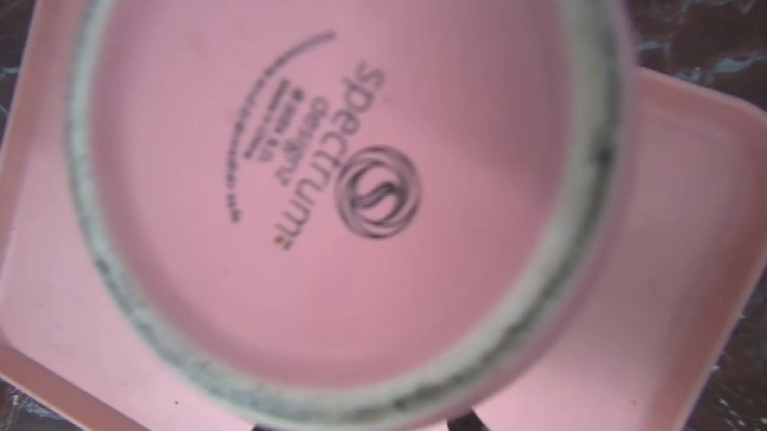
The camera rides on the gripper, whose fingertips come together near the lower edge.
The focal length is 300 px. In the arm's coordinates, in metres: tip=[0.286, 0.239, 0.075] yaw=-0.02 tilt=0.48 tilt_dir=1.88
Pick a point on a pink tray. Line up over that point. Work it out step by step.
Pink tray: pixel (587, 422)
Spot straight below the gripper: (387, 344)
Offset right in the picture ≈ 0.098 m
Offset up in the picture ≈ -0.030 m
Picture right, in the arm's axes = (cos(yaw), sin(yaw)) = (cos(-0.02), sin(-0.02)) = (1.000, -0.020)
Picture up, in the arm's axes = (-sin(yaw), cos(yaw)) = (0.020, 1.000)
Move = offset right × picture right + offset up × picture up = 0.098 × (1.000, -0.020) + (-0.030) × (0.020, 1.000) = (0.097, -0.032) m
Goal = tip + move = (0.286, 0.239) + (0.097, -0.032) = (0.383, 0.207) m
Length of the move = √(0.097² + (-0.032)²) = 0.102 m
Lined up to begin with (within 0.02 m)? 0.102 ≥ 0.02, so no
